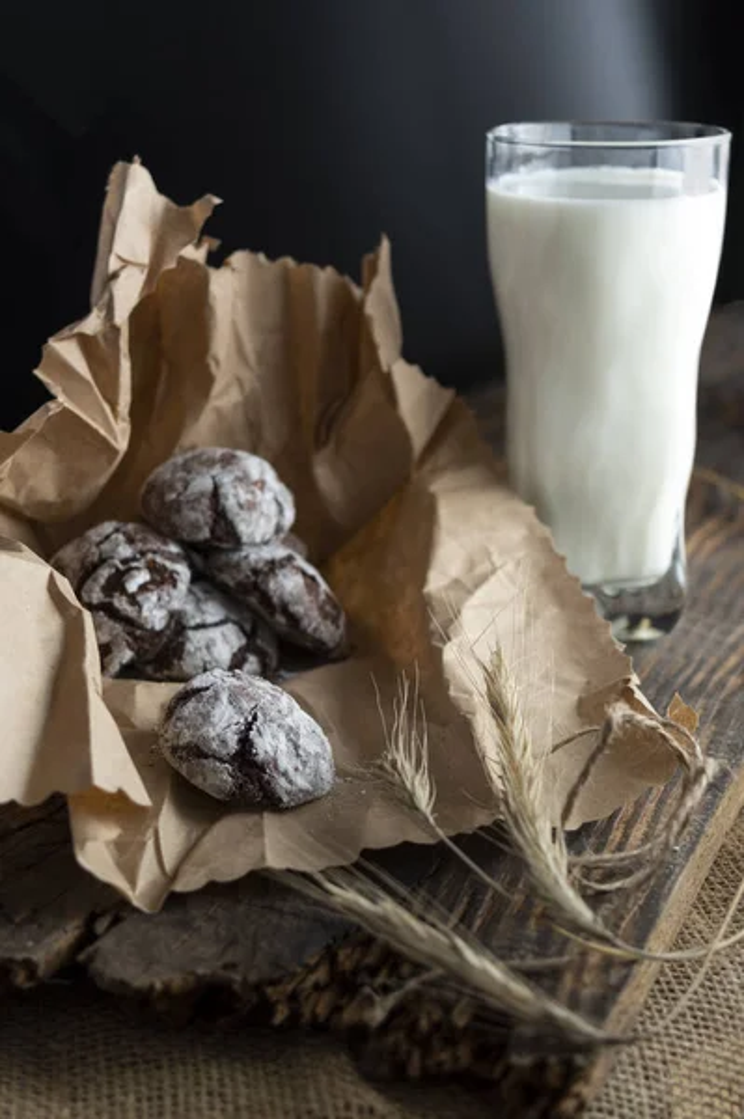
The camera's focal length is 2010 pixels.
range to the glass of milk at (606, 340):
59.5 cm
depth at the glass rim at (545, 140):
61.2 cm
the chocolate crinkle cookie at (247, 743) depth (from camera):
50.5 cm
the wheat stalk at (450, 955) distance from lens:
45.2 cm
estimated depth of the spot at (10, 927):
47.6 cm
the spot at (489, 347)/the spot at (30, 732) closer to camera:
the spot at (30, 732)
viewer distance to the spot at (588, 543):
62.7 cm
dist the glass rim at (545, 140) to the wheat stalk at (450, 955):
27.1 cm
